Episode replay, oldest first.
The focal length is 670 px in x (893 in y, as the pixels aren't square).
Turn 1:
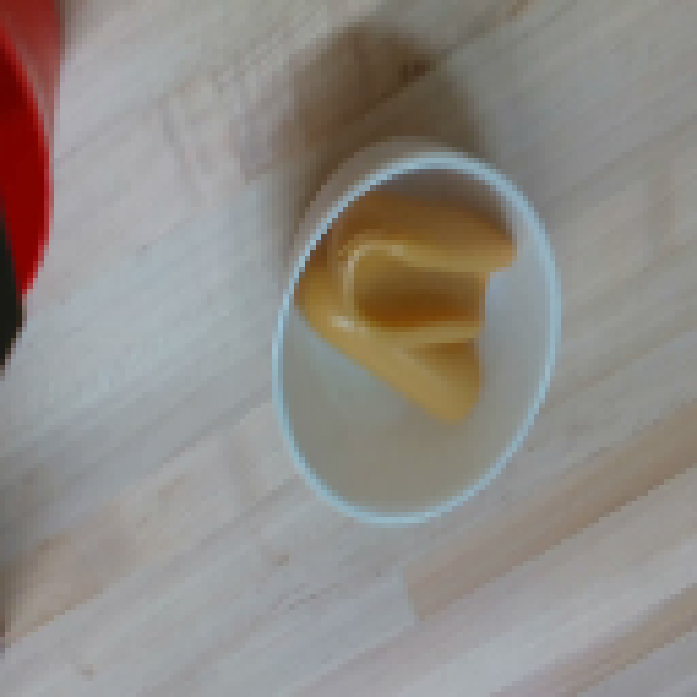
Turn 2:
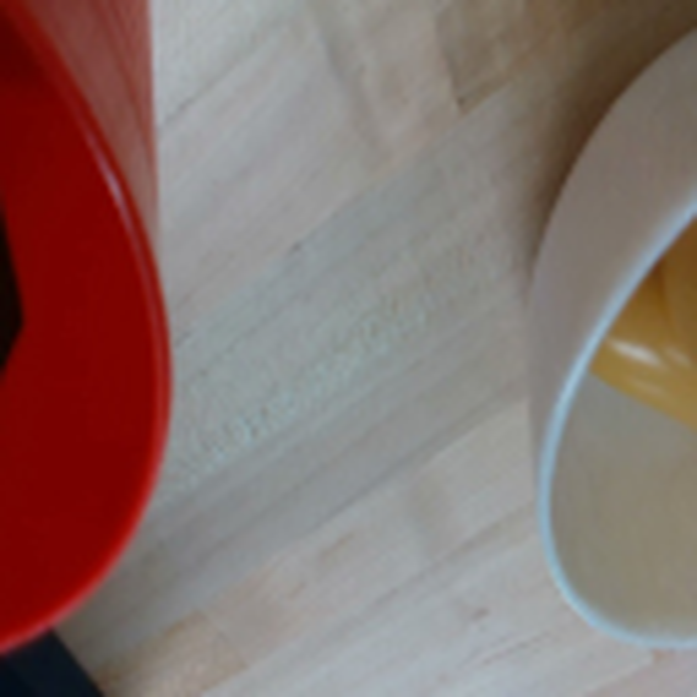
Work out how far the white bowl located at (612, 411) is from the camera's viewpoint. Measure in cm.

About 18.8 centimetres.

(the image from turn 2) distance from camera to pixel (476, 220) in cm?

16.4 centimetres from the camera.

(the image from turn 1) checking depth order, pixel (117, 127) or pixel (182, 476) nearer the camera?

Pixel (117, 127).

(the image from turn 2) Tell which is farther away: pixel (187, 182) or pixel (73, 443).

Pixel (187, 182), by depth.

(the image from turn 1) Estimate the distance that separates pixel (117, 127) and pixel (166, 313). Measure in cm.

Approximately 6.0 centimetres.

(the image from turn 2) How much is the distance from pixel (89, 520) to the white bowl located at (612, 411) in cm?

Around 14.9 centimetres, point to point.

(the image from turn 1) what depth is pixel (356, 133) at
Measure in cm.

Roughly 26.1 centimetres from the viewpoint.

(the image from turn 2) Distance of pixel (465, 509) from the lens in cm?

Depth: 21.9 centimetres.

